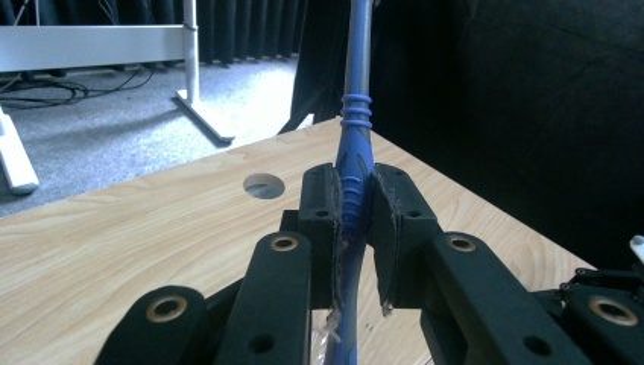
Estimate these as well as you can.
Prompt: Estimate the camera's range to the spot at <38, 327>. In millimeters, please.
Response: 228 mm

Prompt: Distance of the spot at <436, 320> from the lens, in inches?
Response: 2.9 in

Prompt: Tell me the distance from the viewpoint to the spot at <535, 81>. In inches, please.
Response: 40.5 in

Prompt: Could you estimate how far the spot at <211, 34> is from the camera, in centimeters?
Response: 218.3 cm

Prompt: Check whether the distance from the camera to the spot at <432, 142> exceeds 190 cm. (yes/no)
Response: no

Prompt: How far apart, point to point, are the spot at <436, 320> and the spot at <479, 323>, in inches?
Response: 0.9 in

